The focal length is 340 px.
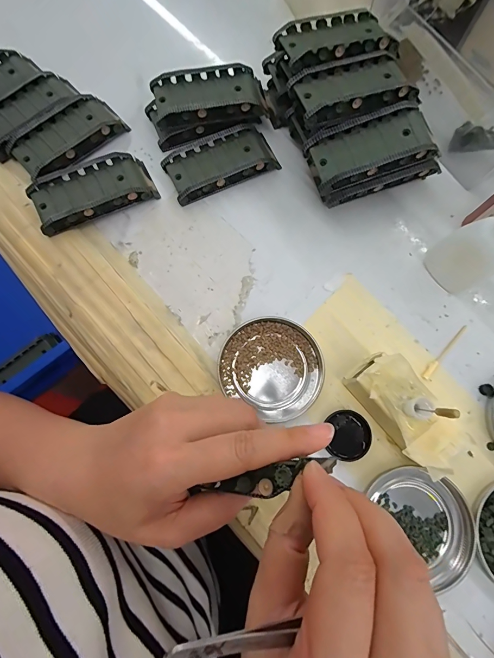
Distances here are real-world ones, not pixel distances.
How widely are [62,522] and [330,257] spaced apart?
26.7cm

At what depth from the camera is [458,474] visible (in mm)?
254

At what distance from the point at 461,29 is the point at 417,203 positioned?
0.602 feet

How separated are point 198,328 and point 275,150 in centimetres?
18.4

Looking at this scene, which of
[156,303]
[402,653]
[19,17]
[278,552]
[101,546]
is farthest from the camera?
[19,17]

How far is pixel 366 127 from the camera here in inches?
10.44

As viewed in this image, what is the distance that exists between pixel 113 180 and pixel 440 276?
28.6cm

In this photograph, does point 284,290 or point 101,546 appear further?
point 284,290

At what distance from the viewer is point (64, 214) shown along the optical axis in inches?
10.68

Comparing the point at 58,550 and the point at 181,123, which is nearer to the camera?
the point at 58,550

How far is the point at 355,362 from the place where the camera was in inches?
10.71

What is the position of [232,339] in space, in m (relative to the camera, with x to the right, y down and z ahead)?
(-0.011, 0.008, 0.269)

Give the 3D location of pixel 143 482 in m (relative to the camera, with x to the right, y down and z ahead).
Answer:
(-0.049, 0.073, 0.163)

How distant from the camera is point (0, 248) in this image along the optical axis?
11.77 inches

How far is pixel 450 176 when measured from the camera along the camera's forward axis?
31.7 centimetres

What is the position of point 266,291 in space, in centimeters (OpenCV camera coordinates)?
(1.6, -3.1, 28.5)

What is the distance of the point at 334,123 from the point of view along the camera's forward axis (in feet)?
0.861

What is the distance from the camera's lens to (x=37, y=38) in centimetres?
55.2

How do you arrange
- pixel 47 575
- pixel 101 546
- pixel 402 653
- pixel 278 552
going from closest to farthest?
pixel 402 653
pixel 278 552
pixel 47 575
pixel 101 546

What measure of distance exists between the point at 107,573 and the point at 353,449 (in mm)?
177

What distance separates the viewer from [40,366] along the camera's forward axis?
43.8cm

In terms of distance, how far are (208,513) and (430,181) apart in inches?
12.98
